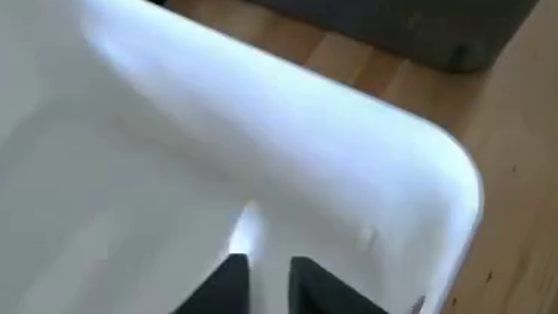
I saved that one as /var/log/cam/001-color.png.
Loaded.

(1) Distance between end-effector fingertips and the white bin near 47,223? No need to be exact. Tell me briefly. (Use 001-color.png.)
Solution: 14cm.
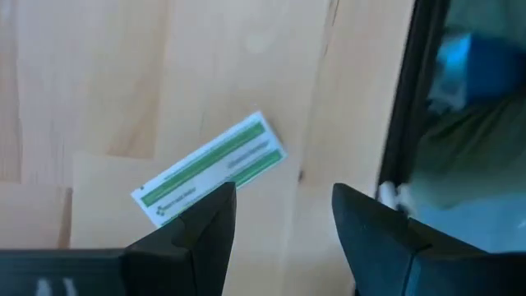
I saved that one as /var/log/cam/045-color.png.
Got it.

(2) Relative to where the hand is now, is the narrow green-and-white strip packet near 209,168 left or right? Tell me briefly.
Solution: left
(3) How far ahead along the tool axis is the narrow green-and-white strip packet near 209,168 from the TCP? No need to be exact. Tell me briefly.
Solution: 5cm more.
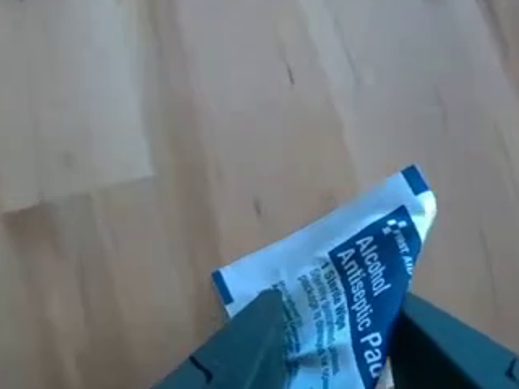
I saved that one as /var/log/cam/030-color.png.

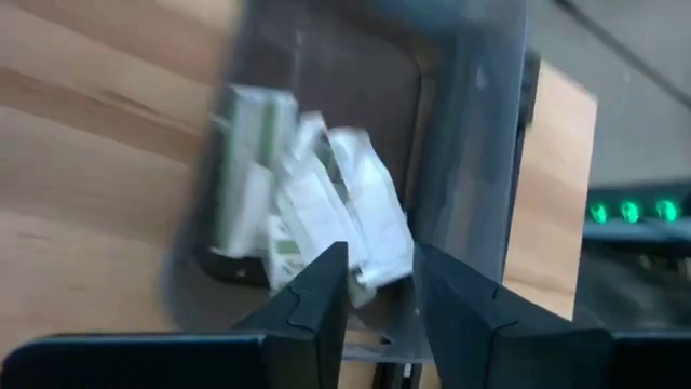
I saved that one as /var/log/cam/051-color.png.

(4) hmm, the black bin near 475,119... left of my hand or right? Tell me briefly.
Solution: Confirmed: right.
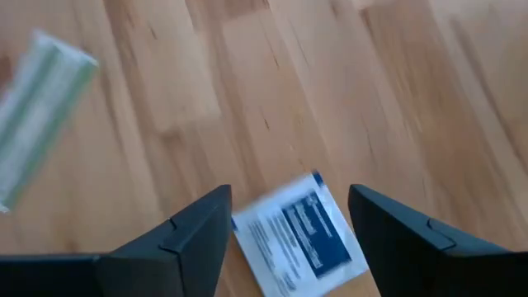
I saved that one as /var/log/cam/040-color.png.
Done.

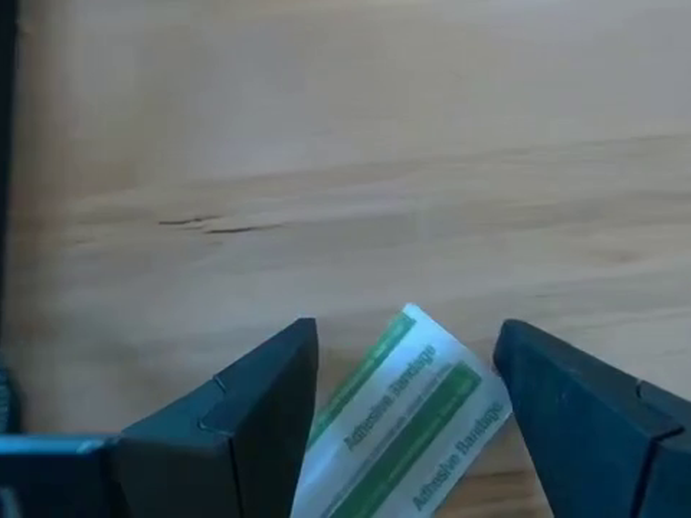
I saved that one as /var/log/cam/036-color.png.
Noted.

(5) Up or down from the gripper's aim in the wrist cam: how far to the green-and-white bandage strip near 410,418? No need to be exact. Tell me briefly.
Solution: Around 1cm down, I think.
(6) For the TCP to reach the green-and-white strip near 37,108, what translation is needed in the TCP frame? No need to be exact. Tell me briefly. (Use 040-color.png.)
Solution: It's 14cm left, 3cm up and 5cm forward.
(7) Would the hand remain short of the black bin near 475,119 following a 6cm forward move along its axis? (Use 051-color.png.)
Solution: yes
